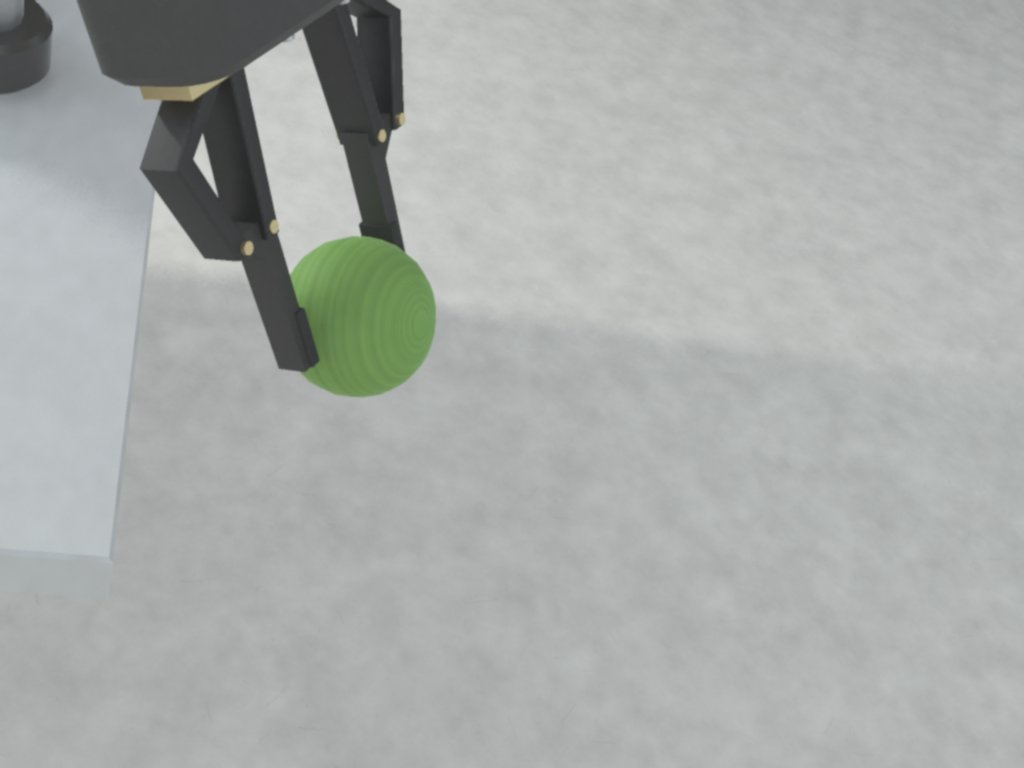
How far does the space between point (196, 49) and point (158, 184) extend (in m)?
0.047

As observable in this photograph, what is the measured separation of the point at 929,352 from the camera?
84.01 inches

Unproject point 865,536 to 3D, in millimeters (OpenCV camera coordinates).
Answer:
(463, 200, 1776)

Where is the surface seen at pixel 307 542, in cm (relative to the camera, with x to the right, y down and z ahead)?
(-22.8, 17.6, 151.0)

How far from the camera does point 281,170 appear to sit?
6.584 feet

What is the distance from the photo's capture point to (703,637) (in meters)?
1.570

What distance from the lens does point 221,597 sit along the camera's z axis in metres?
1.424

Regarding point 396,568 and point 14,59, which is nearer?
point 14,59

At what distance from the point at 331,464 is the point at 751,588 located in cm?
52.9

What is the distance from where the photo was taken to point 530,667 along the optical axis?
4.821 feet

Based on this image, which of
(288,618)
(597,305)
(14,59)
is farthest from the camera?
(597,305)

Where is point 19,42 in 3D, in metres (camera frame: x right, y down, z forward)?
(-0.301, -0.208, 0.828)

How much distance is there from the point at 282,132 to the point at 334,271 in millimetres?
1660

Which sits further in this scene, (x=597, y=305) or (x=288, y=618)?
(x=597, y=305)

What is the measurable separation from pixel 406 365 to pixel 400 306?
24 millimetres

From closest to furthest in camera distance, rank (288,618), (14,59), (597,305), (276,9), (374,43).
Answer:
(276,9) < (374,43) < (14,59) < (288,618) < (597,305)

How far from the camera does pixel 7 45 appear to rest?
0.823 meters

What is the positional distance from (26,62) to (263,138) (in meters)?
1.232

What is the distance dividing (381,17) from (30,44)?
1.382 ft

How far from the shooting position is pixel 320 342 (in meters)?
0.481

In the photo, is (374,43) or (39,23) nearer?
(374,43)

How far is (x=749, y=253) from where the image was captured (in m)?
2.198

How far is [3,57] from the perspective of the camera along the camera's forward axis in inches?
32.37
